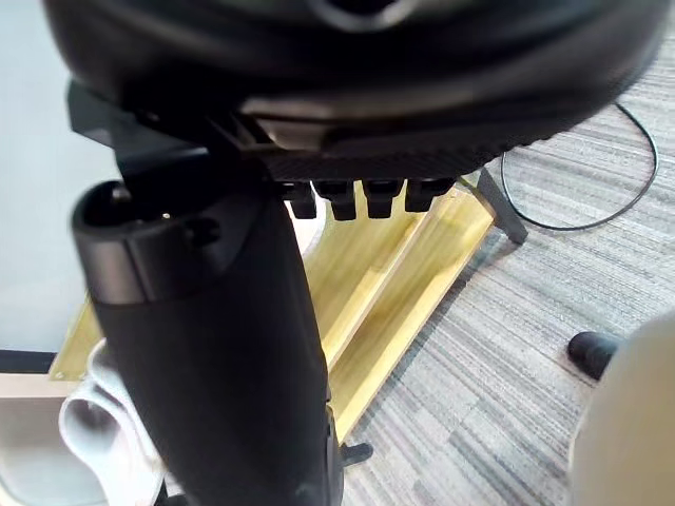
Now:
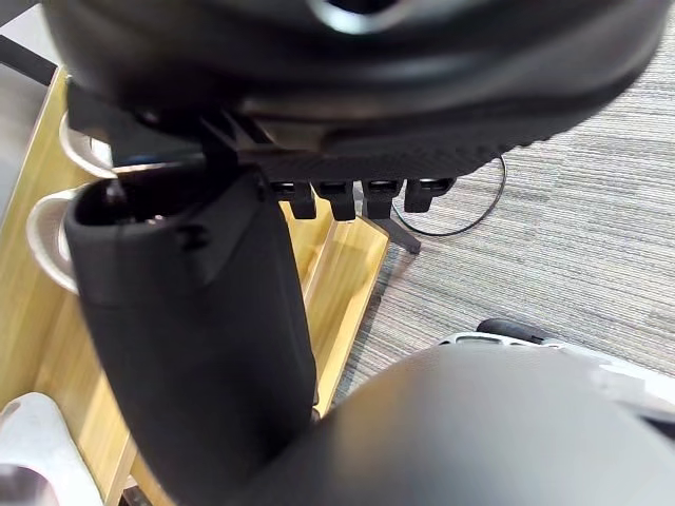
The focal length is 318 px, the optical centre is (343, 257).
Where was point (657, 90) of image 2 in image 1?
out of view
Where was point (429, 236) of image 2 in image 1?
[540, 227]
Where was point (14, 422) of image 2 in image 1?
hidden
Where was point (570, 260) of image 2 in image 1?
out of view
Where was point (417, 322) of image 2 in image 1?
[501, 316]
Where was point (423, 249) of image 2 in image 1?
[529, 240]
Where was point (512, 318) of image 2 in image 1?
[618, 337]
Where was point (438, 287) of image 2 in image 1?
[536, 284]
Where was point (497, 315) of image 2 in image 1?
[600, 330]
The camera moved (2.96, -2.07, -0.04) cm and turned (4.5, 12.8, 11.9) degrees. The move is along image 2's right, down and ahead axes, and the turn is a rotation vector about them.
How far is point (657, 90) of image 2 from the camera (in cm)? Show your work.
In image 1: out of view, so can't triangulate
Estimated depth ≈ 49.8 cm
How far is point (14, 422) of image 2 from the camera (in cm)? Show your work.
In image 1: hidden, so can't triangulate
Estimated depth ≈ 32.1 cm
